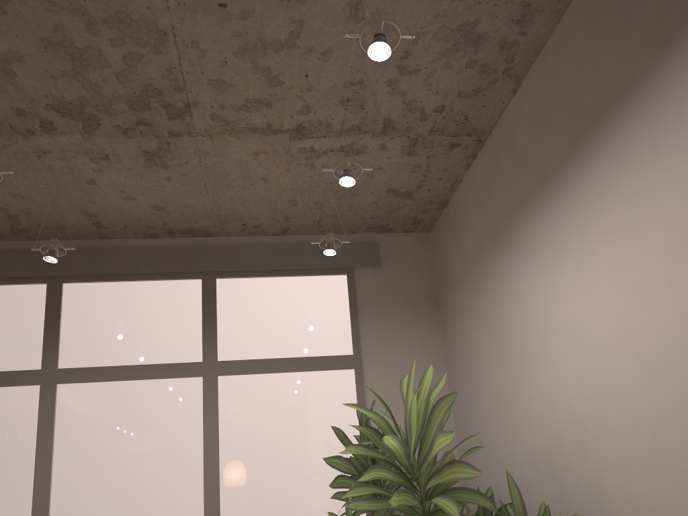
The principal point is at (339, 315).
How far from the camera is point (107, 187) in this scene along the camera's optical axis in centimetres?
346

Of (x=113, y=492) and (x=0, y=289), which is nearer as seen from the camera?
(x=113, y=492)

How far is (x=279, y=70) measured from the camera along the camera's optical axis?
260cm

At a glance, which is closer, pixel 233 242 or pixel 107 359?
pixel 107 359

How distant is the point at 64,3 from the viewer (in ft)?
7.13

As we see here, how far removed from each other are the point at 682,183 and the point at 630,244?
30 centimetres

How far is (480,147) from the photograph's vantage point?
10.9ft

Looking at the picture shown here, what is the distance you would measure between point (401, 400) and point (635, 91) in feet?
8.26

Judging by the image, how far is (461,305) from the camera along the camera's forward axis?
3.79m

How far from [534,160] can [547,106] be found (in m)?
0.24

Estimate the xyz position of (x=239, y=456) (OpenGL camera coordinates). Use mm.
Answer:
(-645, -907, -3816)

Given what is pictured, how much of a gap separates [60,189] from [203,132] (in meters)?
0.98

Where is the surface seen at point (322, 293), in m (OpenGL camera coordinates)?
(-0.12, 0.15, -4.19)

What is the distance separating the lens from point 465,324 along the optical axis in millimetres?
3737

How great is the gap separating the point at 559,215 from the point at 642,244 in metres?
0.58

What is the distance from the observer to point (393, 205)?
3.96m

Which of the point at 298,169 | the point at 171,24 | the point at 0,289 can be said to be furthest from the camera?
the point at 0,289

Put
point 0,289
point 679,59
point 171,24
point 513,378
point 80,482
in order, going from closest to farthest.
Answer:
1. point 679,59
2. point 171,24
3. point 513,378
4. point 80,482
5. point 0,289

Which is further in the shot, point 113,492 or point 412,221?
point 412,221

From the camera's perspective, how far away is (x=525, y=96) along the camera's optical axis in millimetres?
2778

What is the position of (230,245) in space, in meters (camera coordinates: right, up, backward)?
(-0.78, 0.50, -4.22)

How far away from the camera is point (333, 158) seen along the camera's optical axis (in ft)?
10.9

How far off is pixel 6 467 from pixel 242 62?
9.25 ft
